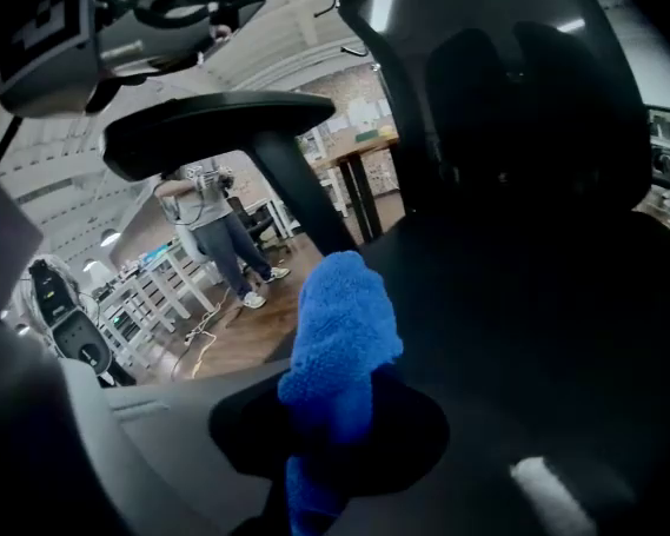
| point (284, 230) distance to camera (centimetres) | 273.6 |
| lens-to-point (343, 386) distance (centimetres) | 6.8 |
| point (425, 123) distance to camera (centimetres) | 22.2 |
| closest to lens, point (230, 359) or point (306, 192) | point (306, 192) |
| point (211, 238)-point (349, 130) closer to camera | point (211, 238) |
